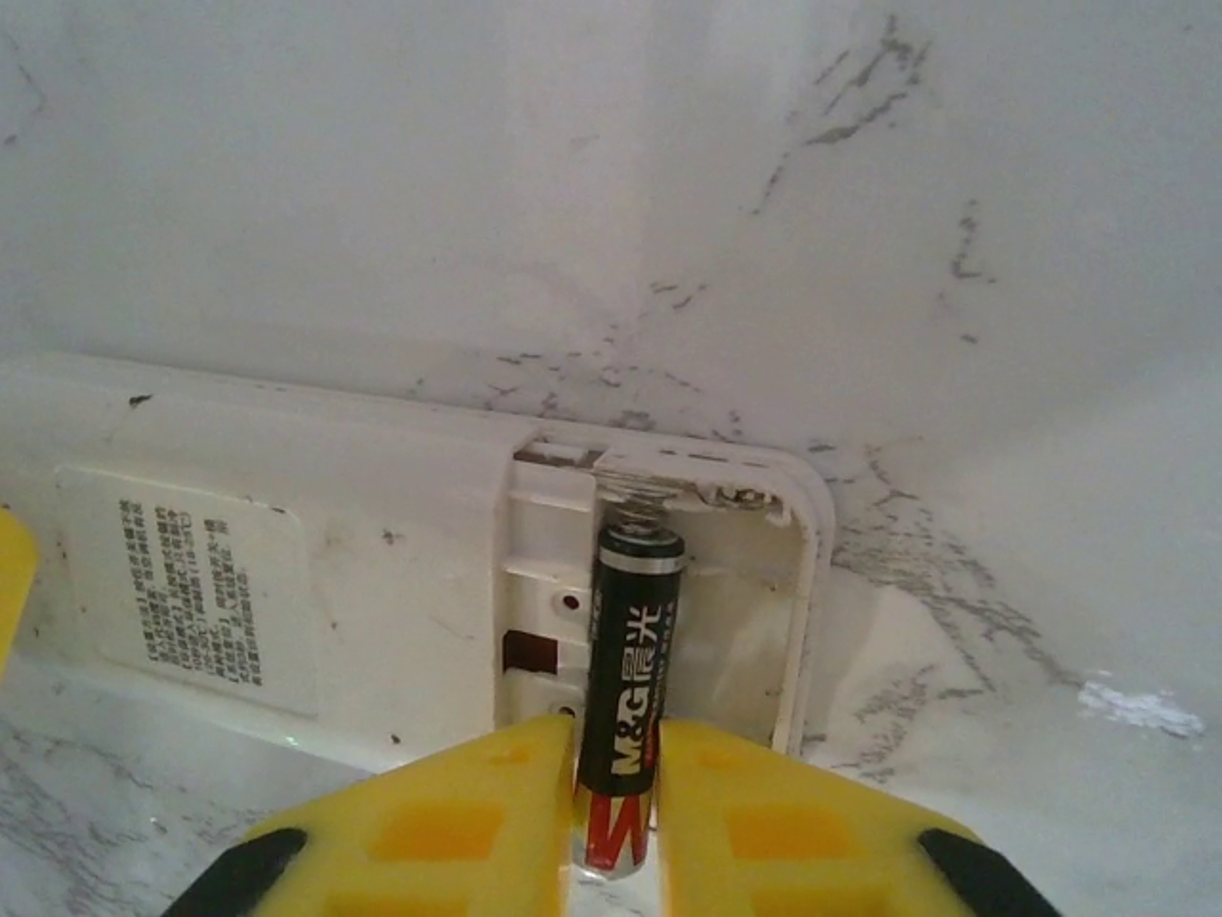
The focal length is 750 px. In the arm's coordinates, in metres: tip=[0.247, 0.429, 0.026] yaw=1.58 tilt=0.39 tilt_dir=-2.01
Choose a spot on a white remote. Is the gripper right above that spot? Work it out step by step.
White remote: at (325, 574)
Going straight down, the gripper lands at: (615, 755)
Gap right in the image: about -0.037 m
Gap up in the image: about 0.021 m
Image right, in the arm's axes = (cos(yaw), sin(yaw)) = (cos(1.58), sin(1.58)) = (-0.009, 1.000)
Image up, in the arm's axes = (-sin(yaw), cos(yaw)) = (-1.000, -0.009)
Move = gap right * image right + gap up * image up = -0.037 * (-0.009, 1.000) + 0.021 * (-1.000, -0.009) = (-0.021, -0.037) m
Target = tip + move = (0.247, 0.429) + (-0.021, -0.037) = (0.226, 0.392) m
Distance to move = sqrt((-0.021)^2 + (-0.037)^2) = 0.043 m
Lined up (within 0.02 m)? 0.043 >= 0.02, so no
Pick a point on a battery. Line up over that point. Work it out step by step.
Battery: at (632, 640)
Going straight down, the gripper lands at: (615, 755)
Gap right in the image: about 0.003 m
Gap up in the image: about 0.018 m
Image right, in the arm's axes = (cos(yaw), sin(yaw)) = (cos(1.58), sin(1.58)) = (-0.009, 1.000)
Image up, in the arm's axes = (-sin(yaw), cos(yaw)) = (-1.000, -0.009)
Move = gap right * image right + gap up * image up = 0.003 * (-0.009, 1.000) + 0.018 * (-1.000, -0.009) = (-0.018, 0.003) m
Target = tip + move = (0.247, 0.429) + (-0.018, 0.003) = (0.229, 0.432) m
Distance to move = sqrt((-0.018)^2 + 0.003^2) = 0.018 m
Already lined up (within 0.02 m)? 0.018 < 0.02, so yes
